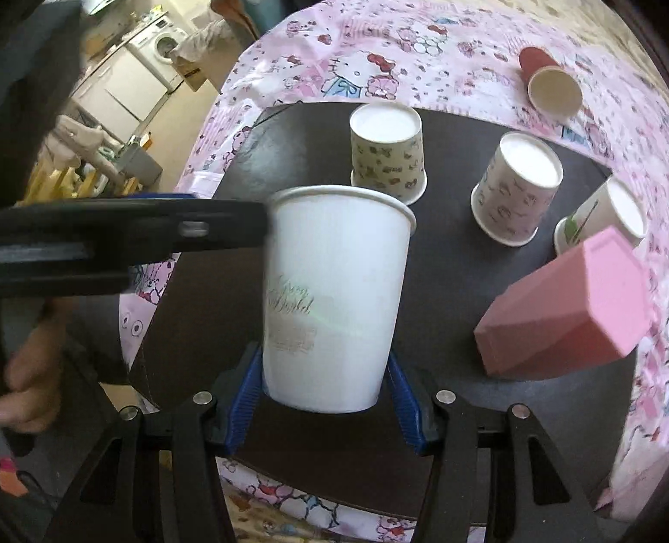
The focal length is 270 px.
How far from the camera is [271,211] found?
103 millimetres

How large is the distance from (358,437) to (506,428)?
0.428ft

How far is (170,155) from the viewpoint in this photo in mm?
1286

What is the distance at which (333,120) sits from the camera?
0.925ft

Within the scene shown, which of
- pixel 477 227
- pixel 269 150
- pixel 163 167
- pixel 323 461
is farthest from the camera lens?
pixel 163 167

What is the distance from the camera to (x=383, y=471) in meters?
0.15

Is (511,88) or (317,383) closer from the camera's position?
(317,383)

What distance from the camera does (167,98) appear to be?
1.78 metres

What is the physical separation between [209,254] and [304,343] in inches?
7.80

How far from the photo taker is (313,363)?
0.10 meters

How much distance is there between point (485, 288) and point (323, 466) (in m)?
0.18

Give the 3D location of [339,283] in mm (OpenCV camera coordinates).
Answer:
(2, 4, 97)

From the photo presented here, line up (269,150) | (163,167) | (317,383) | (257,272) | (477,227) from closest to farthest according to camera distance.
(317,383), (477,227), (257,272), (269,150), (163,167)

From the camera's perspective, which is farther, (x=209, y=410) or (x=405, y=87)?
(x=405, y=87)

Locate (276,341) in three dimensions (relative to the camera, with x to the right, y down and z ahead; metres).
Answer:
(-0.023, 0.028, 0.102)

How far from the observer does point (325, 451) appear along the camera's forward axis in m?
0.16

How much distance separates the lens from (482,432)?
63 mm

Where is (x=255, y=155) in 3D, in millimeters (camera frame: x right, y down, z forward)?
(-94, -141, 290)

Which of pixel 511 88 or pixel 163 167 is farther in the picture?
pixel 163 167

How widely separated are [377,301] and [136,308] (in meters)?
0.27

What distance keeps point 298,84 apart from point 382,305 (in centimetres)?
36.4

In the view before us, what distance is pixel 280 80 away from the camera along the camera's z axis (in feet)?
1.06

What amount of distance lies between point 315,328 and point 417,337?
11.4cm
